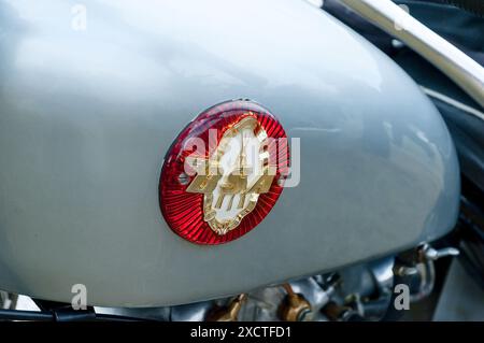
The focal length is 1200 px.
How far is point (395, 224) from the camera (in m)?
0.76
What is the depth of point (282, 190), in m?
0.69
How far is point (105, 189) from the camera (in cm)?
63.9
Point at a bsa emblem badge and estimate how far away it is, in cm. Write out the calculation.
Position in the image: (224, 173)
Edges: (183, 237), (265, 109)
Span in pixels = √((265 - 183)² + (237 - 109)²) = 152 px
Real span ≈ 8.3 cm
Distance = focal length × real span / span in pixels = 1200 × 8.3 / 152 = 65.5 cm
